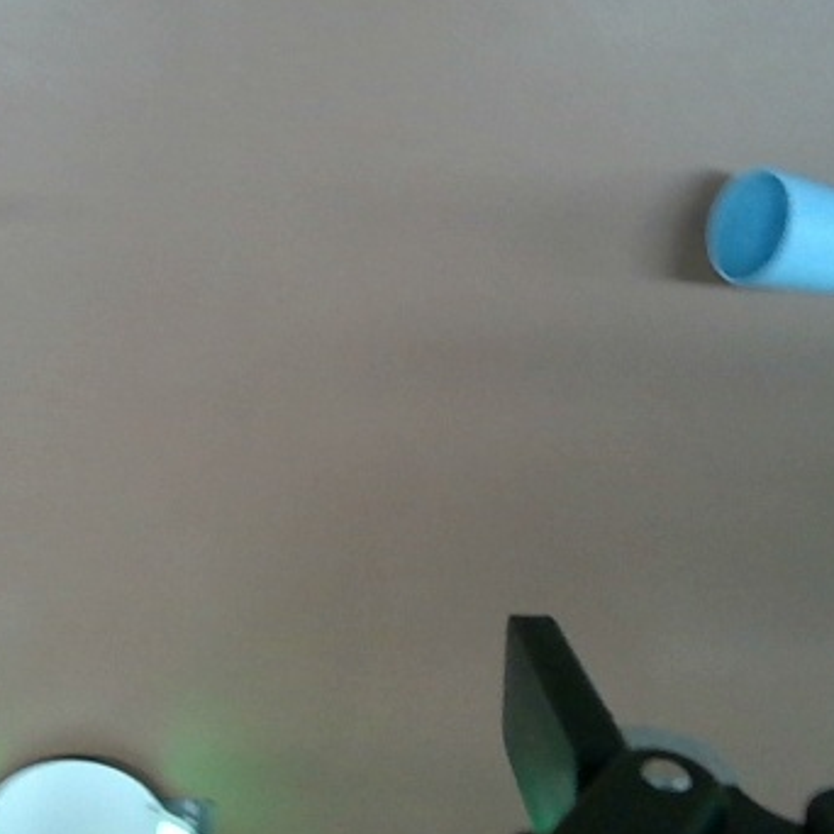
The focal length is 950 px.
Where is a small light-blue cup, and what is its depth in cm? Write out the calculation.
Position in the image: (786, 232)
Endpoints: (807, 291), (814, 184)
Span in the image = √((814 − 807)² + (291 − 184)²) = 107 px
Actual span ≈ 6.9 cm
Depth = focal length × actual span ÷ span in the image = 950 × 6.9 ÷ 107 = 61.3 cm
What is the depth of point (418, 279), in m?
0.653
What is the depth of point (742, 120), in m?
0.641
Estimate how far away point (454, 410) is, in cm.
67.9
